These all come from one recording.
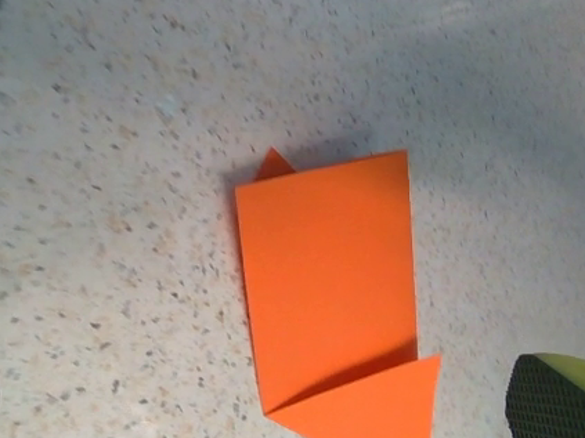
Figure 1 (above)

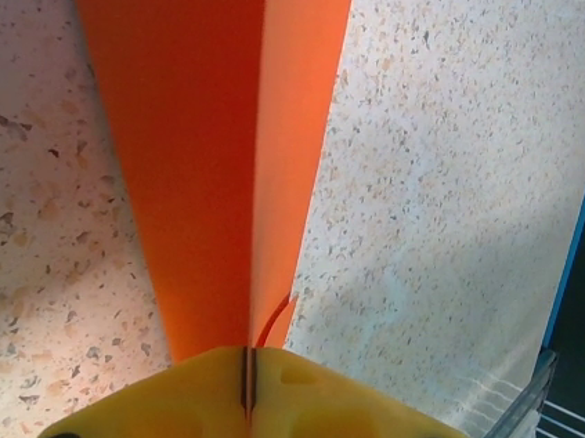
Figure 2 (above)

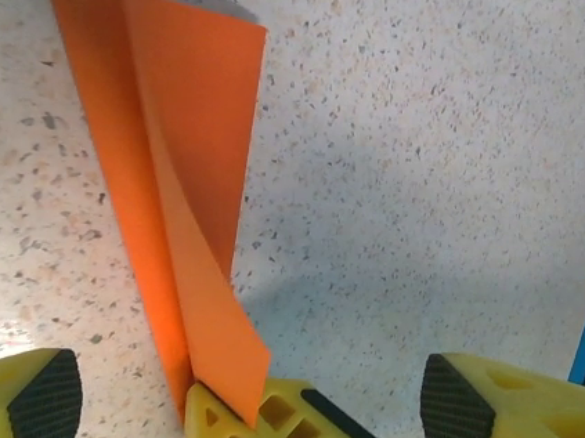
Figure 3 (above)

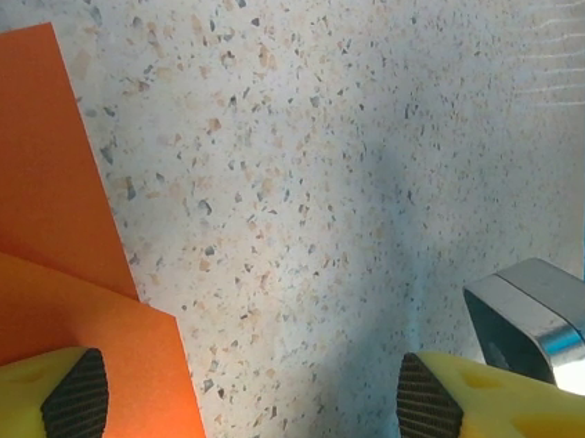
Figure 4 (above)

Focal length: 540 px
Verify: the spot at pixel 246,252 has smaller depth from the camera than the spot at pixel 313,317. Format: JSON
{"result": true}

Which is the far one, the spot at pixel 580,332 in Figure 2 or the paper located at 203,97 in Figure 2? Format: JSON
{"result": "spot at pixel 580,332 in Figure 2"}

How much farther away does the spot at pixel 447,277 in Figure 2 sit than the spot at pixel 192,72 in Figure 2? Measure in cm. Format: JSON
{"result_cm": 18.4}

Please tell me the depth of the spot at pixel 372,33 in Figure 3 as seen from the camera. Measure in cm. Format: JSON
{"result_cm": 23.3}

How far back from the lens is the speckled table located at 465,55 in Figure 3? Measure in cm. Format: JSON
{"result_cm": 28.9}

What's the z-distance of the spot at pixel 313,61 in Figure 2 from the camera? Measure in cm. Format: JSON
{"result_cm": 13.0}

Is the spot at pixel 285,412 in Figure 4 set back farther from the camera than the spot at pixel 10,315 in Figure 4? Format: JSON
{"result": true}

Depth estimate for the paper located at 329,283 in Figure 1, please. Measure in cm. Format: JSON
{"result_cm": 23.8}

